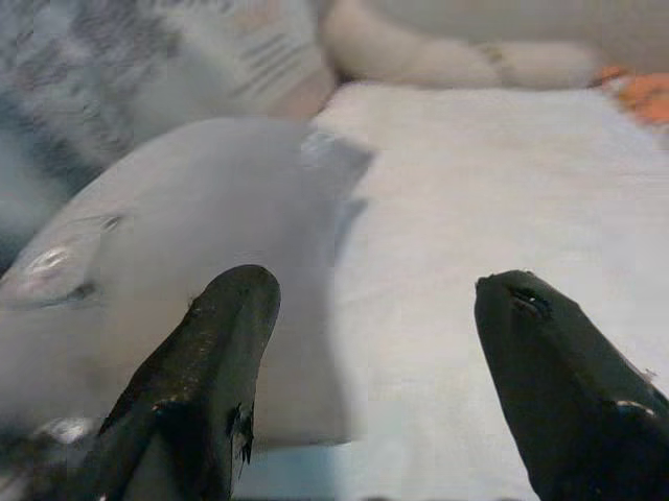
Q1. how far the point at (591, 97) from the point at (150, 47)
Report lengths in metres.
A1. 1.005m

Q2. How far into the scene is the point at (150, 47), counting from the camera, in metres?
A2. 0.506m

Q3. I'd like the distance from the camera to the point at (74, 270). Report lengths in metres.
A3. 0.255m

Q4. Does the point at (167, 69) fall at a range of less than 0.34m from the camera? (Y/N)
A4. N

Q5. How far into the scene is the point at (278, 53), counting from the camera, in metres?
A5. 0.821m

